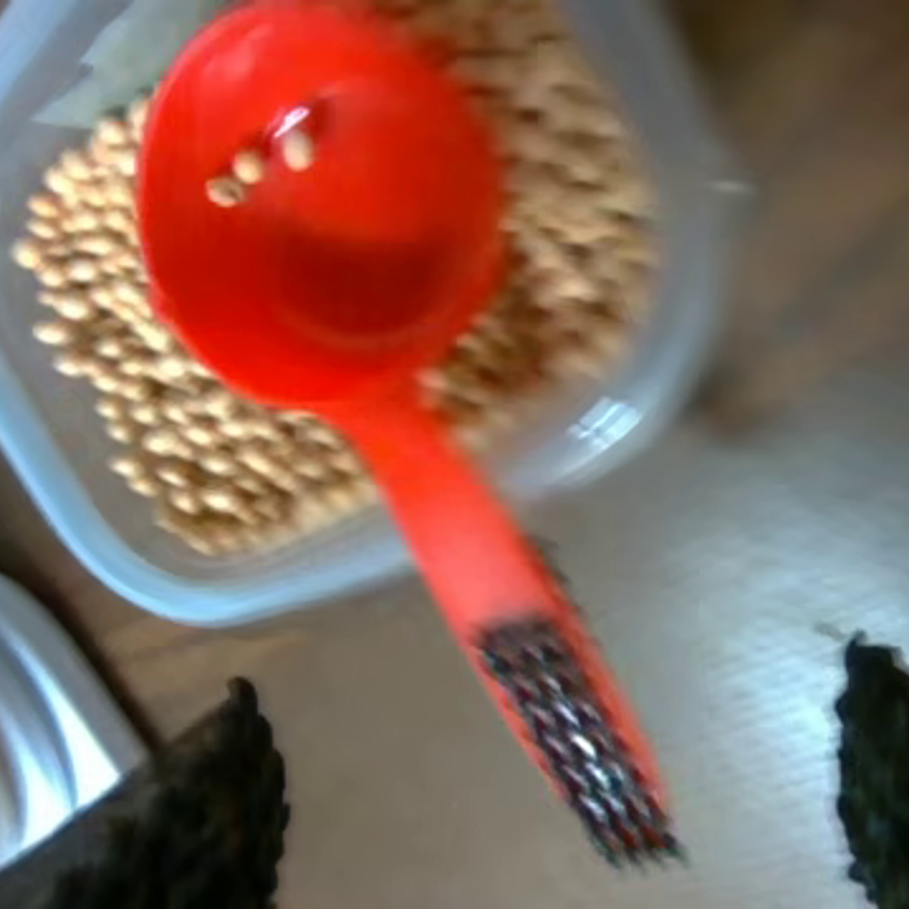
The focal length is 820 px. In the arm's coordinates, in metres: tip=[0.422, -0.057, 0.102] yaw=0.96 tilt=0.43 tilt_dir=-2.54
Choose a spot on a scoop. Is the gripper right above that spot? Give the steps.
Scoop: pixel (326, 279)
Spot straight below the gripper: (721, 473)
Error right in the image ≈ -0.064 m
Error up in the image ≈ 0.048 m
Image right, in the arm's axes = (cos(yaw), sin(yaw)) = (cos(0.96), sin(0.96)) = (0.574, 0.819)
Image up, in the arm's axes = (-sin(yaw), cos(yaw)) = (-0.819, 0.574)
Move = error right × image right + error up × image up = -0.064 × (0.574, 0.819) + 0.048 × (-0.819, 0.574) = (-0.076, -0.025) m
Target = tip + move = (0.422, -0.057) + (-0.076, -0.025) = (0.346, -0.082) m
Length of the move = √((-0.076)² + (-0.025)²) = 0.080 m
Lined up (within 0.02 m)? 0.080 ≥ 0.02, so no
